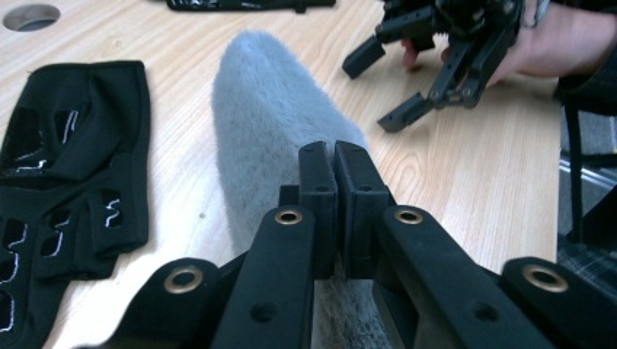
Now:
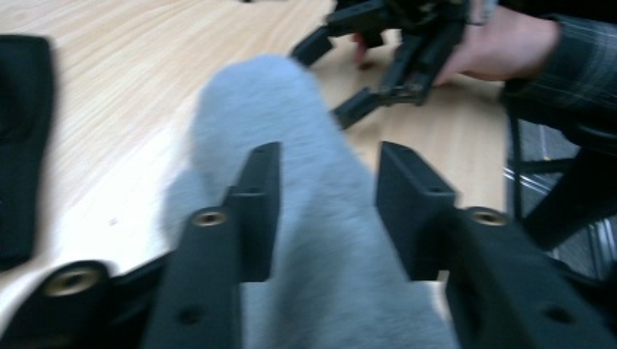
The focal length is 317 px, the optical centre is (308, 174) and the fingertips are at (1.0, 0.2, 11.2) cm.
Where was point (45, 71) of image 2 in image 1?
[143, 90]
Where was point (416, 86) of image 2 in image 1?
[467, 91]
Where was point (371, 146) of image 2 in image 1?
[421, 146]
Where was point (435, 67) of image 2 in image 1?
[486, 72]
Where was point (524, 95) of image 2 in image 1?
[583, 91]
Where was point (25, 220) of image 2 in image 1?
[140, 213]
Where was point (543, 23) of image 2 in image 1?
[602, 19]
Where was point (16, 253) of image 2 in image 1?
[136, 239]
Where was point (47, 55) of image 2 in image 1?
[143, 76]
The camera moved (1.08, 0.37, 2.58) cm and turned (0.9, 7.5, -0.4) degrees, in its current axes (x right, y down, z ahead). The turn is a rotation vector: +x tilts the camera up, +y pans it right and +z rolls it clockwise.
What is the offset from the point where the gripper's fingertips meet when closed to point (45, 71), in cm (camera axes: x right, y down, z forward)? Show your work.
Same point in image 1: (143, 90)
Lens distortion: small
Corrected for the turn = (143, 90) rotated by (-0.9, -7.5, 0.4) degrees = (88, 87)
Shift in x = 88 - 45 = 43 px
Pixels from centre = 88 - 308 = -220 px
Depth = (focal length · move right - pixels from centre · move ahead) / shift = (317 · 1.08 - (-220) · 2.58) / 43 = (342.36 - (-567.6)) / 43 = 909.96 / 43 = 21.2 cm
Right of the camera ≈ -17.8 cm
Down from the camera ≈ -7.0 cm
From the fingertips = (right, down, depth) - fingertips = (-17.8, -7.0, 21.2) - (1.0, 0.2, 11.2) = (-18.8, -7.2, 10.0) cm
Is that point where the fingertips would close? no
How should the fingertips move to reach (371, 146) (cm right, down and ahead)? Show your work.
Same point in image 1: (421, 146)
Lens distortion: small
Corrected for the turn = (421, 146) rotated by (-0.9, -7.5, 0.4) degrees = (376, 153)
Shift in y = 153 - 146 = 7 px, too small to triangulate
Depth by eye ≈ 25.3 cm
Right of the camera = (x - centre x) · depth / focal length = (371 - 308) · 25.3 / 317 = 5.0 cm
Down from the camera = (y - centre y) · depth / focal length = (146 - 174) · 25.3 / 317 = -2.2 cm
From the fingertips = (right, down, depth) - fingertips = (5.0, -2.2, 25.3) - (1.0, 0.2, 11.2) = (4.0, -2.4, 14.1) cm
Is that point where the fingertips would close? no
